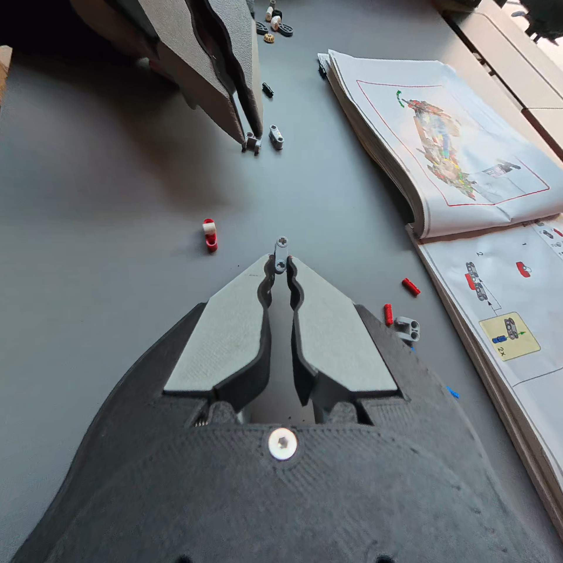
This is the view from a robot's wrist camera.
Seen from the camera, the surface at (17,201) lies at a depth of 16.5 cm.
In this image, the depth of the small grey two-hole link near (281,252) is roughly 14.6 cm.
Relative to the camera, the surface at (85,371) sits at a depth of 13.4 cm.
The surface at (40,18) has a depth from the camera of 21.0 cm.
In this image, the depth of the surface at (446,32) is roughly 38.2 cm.
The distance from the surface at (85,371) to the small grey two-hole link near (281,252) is 13.2 cm.
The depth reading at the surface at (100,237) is 16.5 cm.
